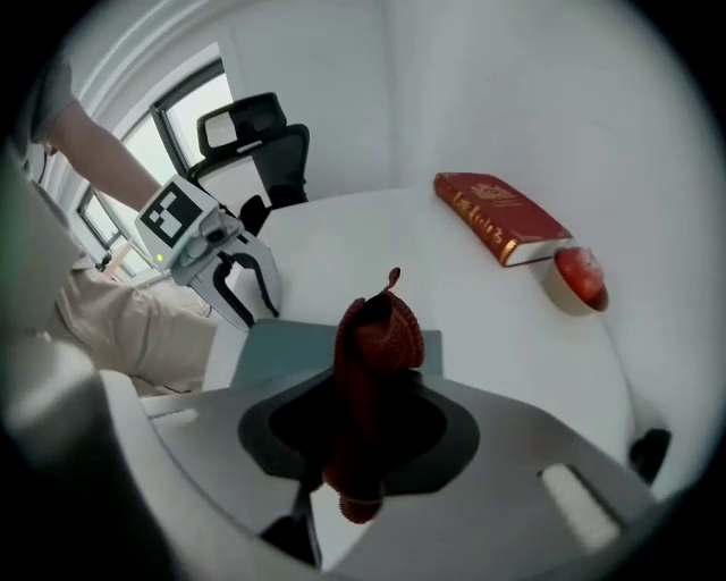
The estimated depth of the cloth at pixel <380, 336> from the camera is 9 centimetres.
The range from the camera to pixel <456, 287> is 21 centimetres.
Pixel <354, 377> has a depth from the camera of 9 centimetres.
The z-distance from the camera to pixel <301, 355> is 16 centimetres.
